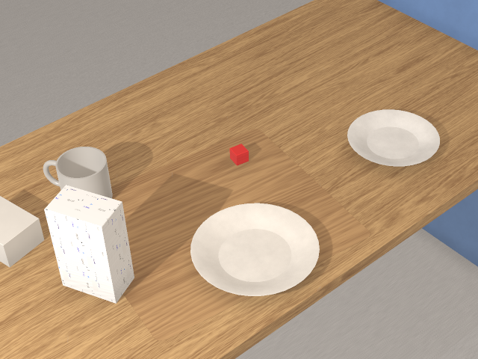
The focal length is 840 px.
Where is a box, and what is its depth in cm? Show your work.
Location: (90, 242)
Edge pixels: (54, 250), (128, 238)
Size in pixels = sqrt((128 - 54)^2 + (250 - 238)^2) = 75 px
Real size: about 11.7 cm
Depth = focal length * real size / size in pixels = 840 * 11.7 / 75 = 131.0 cm
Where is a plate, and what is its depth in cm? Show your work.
Location: (393, 137)
Edge pixels: (347, 133), (439, 142)
Size in pixels = sqrt((439 - 347)^2 + (142 - 133)^2) = 92 px
Real size: about 17.6 cm
Depth = focal length * real size / size in pixels = 840 * 17.6 / 92 = 160.7 cm
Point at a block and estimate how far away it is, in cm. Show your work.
Location: (239, 154)
Edge pixels: (230, 158), (248, 150)
Size in pixels = sqrt((248 - 230)^2 + (158 - 150)^2) = 20 px
Real size: about 3.8 cm
Depth = focal length * real size / size in pixels = 840 * 3.8 / 20 = 159.6 cm
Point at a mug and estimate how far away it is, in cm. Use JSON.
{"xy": [81, 167], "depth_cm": 154.8}
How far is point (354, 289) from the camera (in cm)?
215.9
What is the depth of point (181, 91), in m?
1.788
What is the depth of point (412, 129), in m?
1.657
